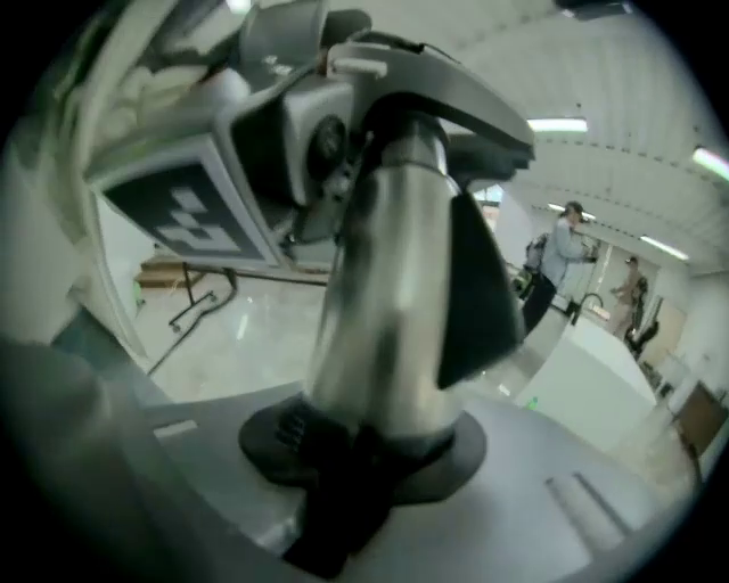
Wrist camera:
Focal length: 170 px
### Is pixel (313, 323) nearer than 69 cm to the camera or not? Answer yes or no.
No.

